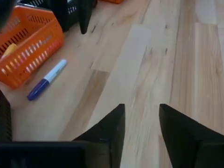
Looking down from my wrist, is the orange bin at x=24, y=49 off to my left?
yes

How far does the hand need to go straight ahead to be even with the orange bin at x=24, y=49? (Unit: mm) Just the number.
128

